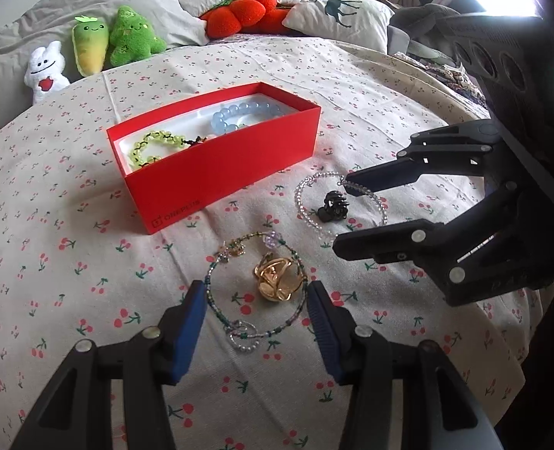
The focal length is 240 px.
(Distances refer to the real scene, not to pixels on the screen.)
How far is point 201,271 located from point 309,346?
83mm

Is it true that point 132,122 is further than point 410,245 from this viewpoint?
Yes

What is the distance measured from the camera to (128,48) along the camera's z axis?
39.0 centimetres

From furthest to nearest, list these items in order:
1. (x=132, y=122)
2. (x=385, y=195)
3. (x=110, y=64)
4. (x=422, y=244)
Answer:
(x=110, y=64) > (x=385, y=195) > (x=132, y=122) > (x=422, y=244)

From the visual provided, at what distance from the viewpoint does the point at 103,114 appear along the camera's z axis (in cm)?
26.9

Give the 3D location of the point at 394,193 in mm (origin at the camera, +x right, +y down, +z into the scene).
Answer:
(116, -31, 212)

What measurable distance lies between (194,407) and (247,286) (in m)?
0.082

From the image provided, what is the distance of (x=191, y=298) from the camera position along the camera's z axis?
96mm

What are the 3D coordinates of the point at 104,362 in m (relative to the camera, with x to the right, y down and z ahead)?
(-0.058, 0.047, 0.055)

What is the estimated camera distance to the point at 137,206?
13.8 centimetres

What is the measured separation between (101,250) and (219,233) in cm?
9.3

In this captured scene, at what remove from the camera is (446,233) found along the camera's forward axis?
8.4cm

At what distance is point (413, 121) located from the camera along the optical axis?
0.339 metres

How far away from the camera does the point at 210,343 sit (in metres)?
0.118

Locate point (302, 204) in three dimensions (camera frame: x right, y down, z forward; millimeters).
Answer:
(21, -17, 194)

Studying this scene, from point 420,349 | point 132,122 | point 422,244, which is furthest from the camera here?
point 132,122

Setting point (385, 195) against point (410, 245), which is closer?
point (410, 245)

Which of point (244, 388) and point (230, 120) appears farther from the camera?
point (230, 120)

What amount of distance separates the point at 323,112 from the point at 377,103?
0.143 metres

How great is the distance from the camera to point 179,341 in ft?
0.229

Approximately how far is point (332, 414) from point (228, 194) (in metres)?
0.175

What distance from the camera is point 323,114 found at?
0.996ft

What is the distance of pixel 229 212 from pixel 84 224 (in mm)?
126
